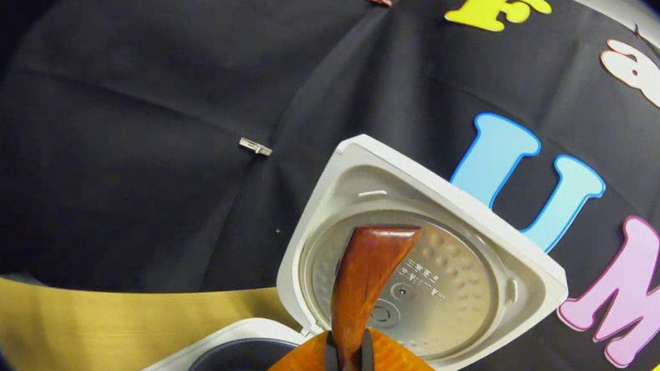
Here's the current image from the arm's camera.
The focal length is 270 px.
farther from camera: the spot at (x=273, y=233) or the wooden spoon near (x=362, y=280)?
spot at (x=273, y=233)
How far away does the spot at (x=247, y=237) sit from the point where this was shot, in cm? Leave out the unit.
74.8
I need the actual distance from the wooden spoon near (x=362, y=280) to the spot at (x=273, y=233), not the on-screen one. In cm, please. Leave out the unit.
64.3
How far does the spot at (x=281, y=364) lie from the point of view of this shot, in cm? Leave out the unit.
8.7
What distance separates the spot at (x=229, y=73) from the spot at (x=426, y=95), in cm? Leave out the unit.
56.1
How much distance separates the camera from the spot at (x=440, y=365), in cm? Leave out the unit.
17.9
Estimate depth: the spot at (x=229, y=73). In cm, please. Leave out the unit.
69.4
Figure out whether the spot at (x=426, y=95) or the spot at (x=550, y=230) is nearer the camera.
spot at (x=550, y=230)
